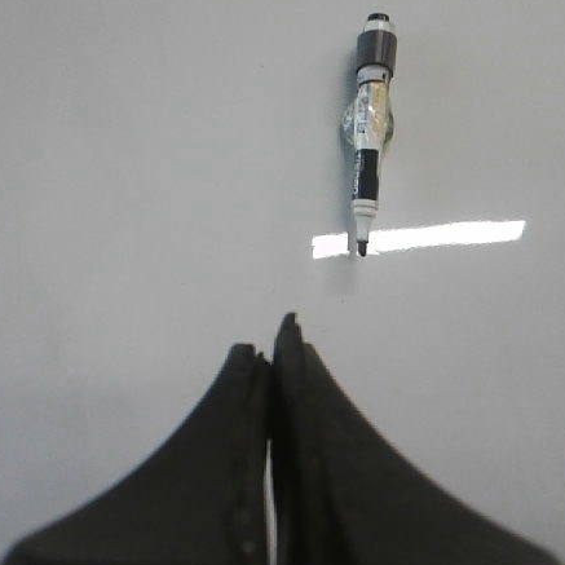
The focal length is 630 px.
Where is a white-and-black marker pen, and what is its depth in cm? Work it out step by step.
Location: (370, 111)
Endpoints: (362, 255), (373, 15)
Span in pixels = √((373 − 362)² + (255 − 15)²) = 240 px
Physical span ≈ 13.3 cm
Distance from the camera = focal length × physical span / span in pixels = 630 × 13.3 / 240 = 34.9 cm
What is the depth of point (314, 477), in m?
0.08
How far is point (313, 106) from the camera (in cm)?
37.6
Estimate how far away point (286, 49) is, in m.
0.38
